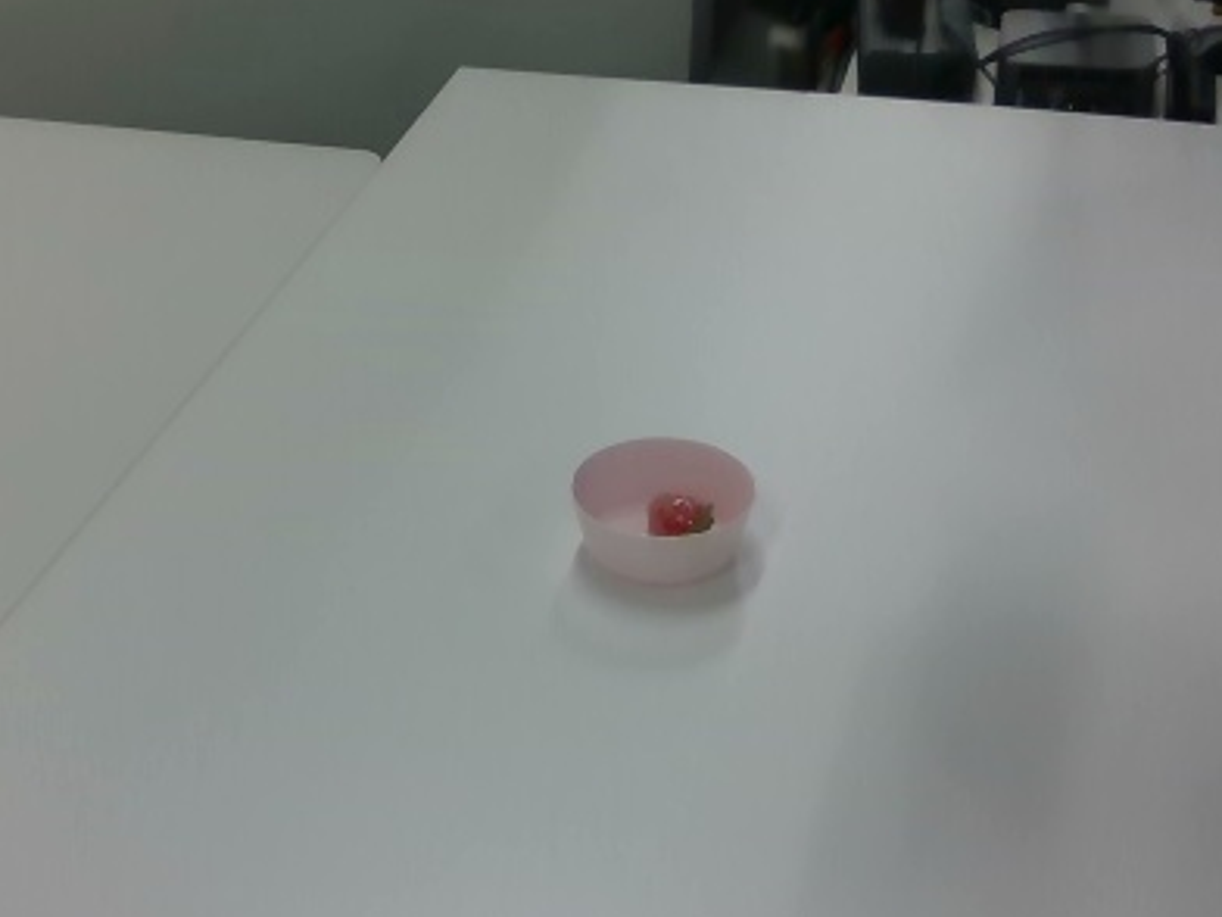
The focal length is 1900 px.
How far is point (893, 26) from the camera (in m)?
1.06
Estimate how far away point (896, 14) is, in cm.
105.9
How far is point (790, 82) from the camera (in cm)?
101.9
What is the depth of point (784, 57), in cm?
100.6
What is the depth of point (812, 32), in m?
0.99
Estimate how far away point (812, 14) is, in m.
0.98
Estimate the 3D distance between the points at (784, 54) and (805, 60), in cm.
1.2
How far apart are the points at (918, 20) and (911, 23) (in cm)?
0.5
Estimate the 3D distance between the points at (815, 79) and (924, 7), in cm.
9.3
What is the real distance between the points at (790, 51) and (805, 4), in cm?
2.7
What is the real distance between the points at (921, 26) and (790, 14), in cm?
12.4
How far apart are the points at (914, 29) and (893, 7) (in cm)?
1.8
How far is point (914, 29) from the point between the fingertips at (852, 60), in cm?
4.5
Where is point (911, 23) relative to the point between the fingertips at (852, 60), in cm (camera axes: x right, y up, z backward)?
3.6, 2.4, -1.2
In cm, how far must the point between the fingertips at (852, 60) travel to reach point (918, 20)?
4.6
